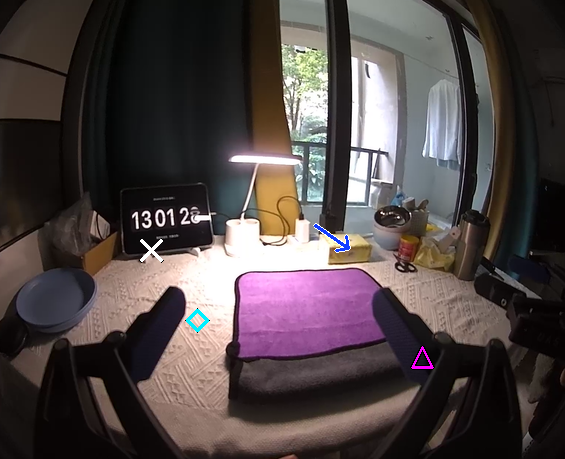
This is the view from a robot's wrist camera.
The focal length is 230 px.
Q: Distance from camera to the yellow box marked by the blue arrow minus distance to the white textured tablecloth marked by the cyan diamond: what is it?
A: 8.5 inches.
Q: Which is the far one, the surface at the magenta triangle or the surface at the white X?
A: The surface at the white X.
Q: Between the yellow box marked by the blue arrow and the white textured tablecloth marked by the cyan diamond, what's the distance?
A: 15.2 inches.
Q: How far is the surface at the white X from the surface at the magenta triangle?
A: 23.0 inches.
